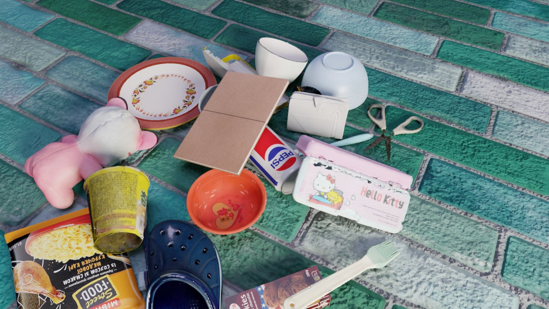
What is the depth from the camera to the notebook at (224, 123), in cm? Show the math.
Edges: (256, 75), (206, 166)
Real size parallel to the image plane ≈ 19.0 cm
Size in pixels = sqrt((256 - 206)^2 + (166 - 75)^2) = 104 px
Focal length ≈ 390 px
Distance from the camera = focal length * real size / size in pixels = 390 * 19.0 / 104 = 71.2 cm
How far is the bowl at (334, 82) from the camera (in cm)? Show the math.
Edges: (309, 63), (368, 93)
Real size parallel to the image plane ≈ 14.2 cm
Size in pixels = sqrt((368 - 309)^2 + (93 - 63)^2) = 66 px
Distance from the camera = focal length * real size / size in pixels = 390 * 14.2 / 66 = 83.9 cm
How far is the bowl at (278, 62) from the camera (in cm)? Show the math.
Edges: (255, 51), (306, 64)
Real size parallel to the image plane ≈ 11.5 cm
Size in pixels = sqrt((306 - 255)^2 + (64 - 51)^2) = 53 px
Distance from the camera = focal length * real size / size in pixels = 390 * 11.5 / 53 = 84.6 cm
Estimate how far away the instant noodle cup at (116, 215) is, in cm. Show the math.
Edges: (116, 166), (116, 253)
Real size parallel to the image plane ≈ 13.4 cm
Size in pixels = 253 - 166 = 87 px
Distance from the camera = focal length * real size / size in pixels = 390 * 13.4 / 87 = 60.1 cm
